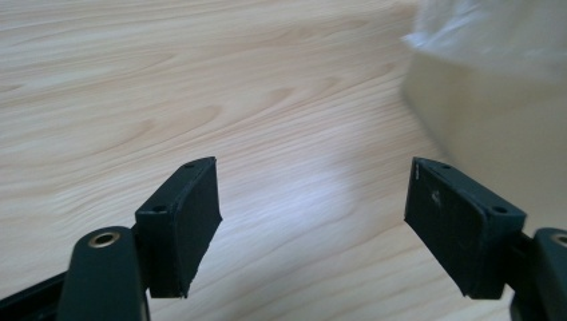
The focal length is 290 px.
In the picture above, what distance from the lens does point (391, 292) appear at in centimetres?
13.2

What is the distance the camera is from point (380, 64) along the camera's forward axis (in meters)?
0.220

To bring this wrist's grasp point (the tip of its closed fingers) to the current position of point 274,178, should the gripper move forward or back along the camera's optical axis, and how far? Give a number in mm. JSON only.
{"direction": "forward", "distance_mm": 48}

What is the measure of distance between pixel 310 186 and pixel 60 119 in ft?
0.513

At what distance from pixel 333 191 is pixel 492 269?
9.5 cm

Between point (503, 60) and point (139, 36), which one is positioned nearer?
point (503, 60)

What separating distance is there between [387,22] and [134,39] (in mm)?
209

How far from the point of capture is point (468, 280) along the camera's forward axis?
0.070 meters

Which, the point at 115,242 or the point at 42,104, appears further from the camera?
the point at 42,104

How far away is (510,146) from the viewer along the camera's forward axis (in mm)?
136

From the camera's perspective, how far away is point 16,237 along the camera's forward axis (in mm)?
137

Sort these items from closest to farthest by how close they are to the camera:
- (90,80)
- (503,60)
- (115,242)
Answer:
(115,242) < (503,60) < (90,80)

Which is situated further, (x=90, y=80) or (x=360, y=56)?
(x=360, y=56)

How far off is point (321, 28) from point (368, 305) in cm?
20.9

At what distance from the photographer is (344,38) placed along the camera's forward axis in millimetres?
237

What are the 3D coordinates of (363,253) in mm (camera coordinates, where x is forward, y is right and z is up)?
(141, 39, -45)

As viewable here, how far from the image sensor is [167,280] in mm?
70

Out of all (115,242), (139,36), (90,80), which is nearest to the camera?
(115,242)

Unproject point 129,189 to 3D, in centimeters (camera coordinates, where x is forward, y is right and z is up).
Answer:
(15.3, -8.2, -1.5)

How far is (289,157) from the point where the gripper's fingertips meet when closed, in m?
0.058

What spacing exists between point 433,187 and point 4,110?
23.7 cm

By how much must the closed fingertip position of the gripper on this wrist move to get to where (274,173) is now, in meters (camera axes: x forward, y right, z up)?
(0.050, -0.015, 0.001)

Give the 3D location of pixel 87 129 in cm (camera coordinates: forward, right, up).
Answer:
(17.3, -11.8, 1.9)

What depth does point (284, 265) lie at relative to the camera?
13.7cm

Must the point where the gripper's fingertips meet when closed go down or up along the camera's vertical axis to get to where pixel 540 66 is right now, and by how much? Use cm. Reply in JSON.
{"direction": "up", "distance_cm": 4.2}

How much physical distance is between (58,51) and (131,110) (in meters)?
0.087

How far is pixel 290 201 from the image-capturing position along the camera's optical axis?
0.508 feet
